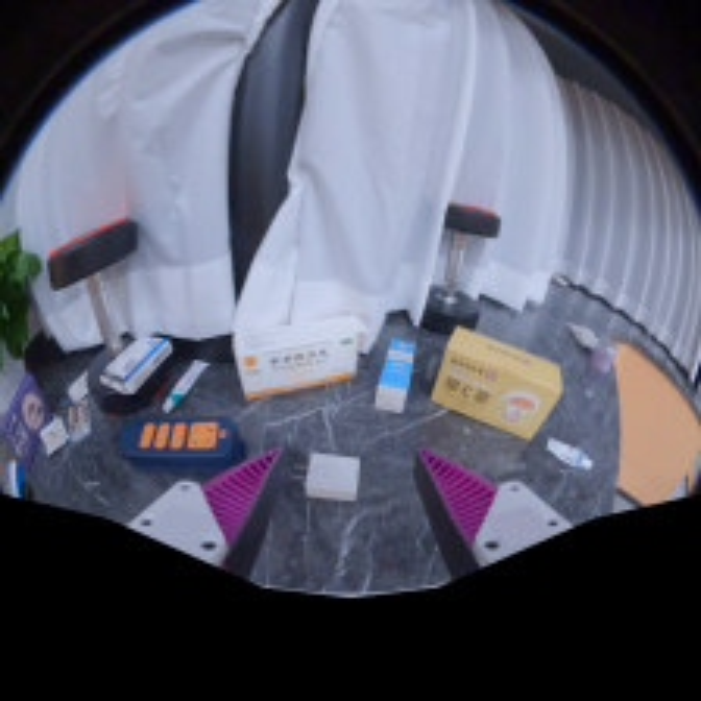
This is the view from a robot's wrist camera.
- farther one between the point at <486, 511> and the point at <386, 567>: point at <386, 567>
- depth diff the point at <511, 333> - the point at <364, 399> (millimetres): 201
- lens-to-point at <414, 342> distance (millimetres): 519
- the point at <408, 530> observed depth (millimetres): 227
- the point at <311, 148> observed depth (millimetres): 273
- distance the point at <386, 567> to the point at <511, 333> (millimetres): 588
